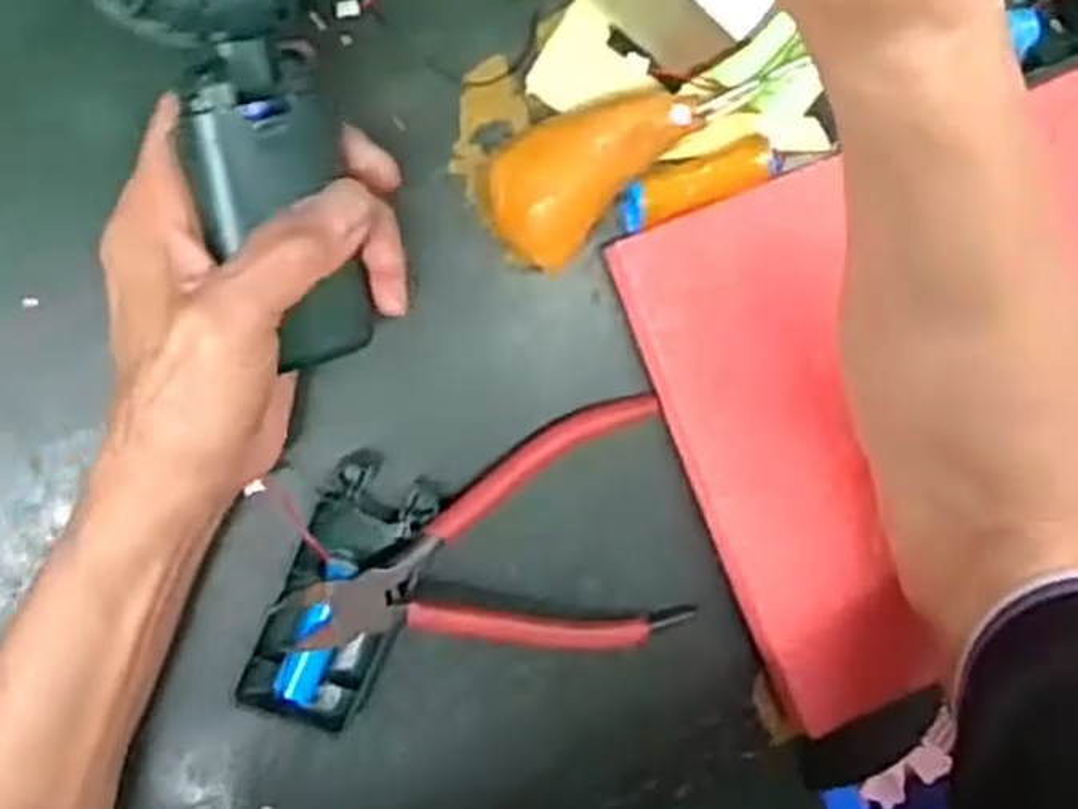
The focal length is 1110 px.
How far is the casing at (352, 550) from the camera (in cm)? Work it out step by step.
Edges: (378, 451), (266, 712)
True span across the view ~ 10.1 cm
Apparent span = sqrt((378 - 266)**2 + (712 - 451)**2) = 284 px
Distance = focal length * true span / apparent span = 1110 * 10.1 / 284 = 39.5 cm
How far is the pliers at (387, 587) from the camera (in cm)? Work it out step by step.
Edges: (295, 647), (656, 400)
True span across the view ~ 15.5 cm
Apparent span = sqrt((656 - 295)**2 + (647 - 400)**2) = 437 px
Distance = focal length * true span / apparent span = 1110 * 15.5 / 437 = 39.4 cm
